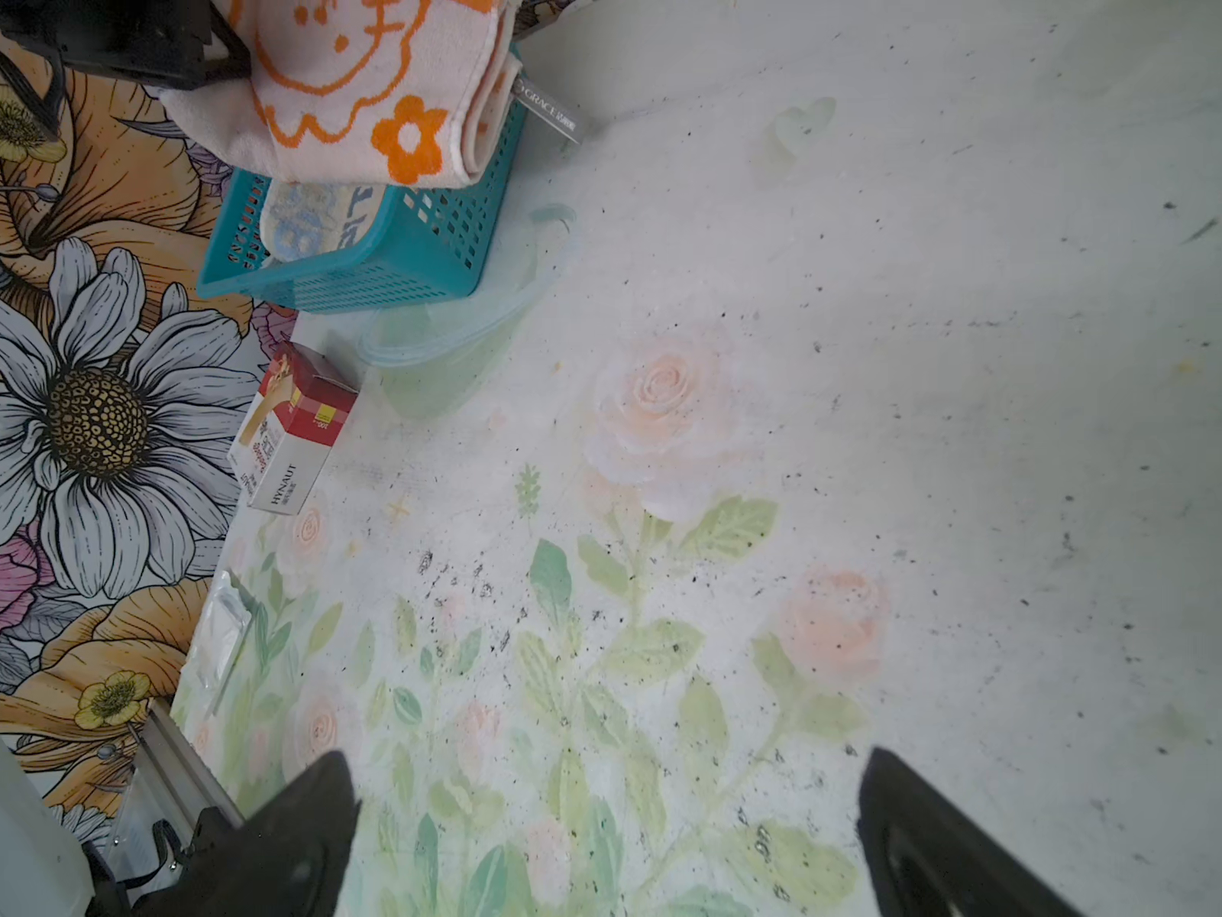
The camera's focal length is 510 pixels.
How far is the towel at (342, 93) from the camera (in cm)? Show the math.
Real size ≈ 21.9 cm
Endpoints: (161, 93), (509, 93)
Size in the image = 509 - 161 = 348 px
Distance from the camera = focal length × real size / size in the image = 510 × 21.9 / 348 = 32.1 cm
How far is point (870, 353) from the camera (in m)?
0.242
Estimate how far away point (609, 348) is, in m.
0.334
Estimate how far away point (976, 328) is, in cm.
22.0
